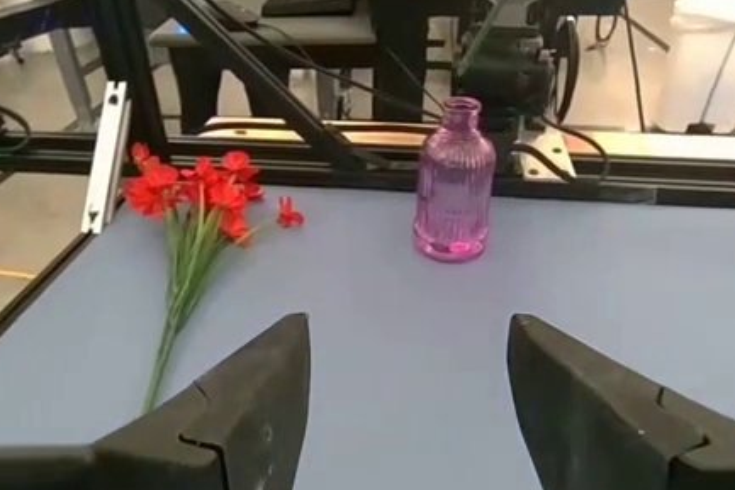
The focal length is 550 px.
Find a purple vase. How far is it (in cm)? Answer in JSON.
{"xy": [457, 151], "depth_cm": 41.8}
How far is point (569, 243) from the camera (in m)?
0.478
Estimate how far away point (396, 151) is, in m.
0.601
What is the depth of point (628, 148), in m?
0.607
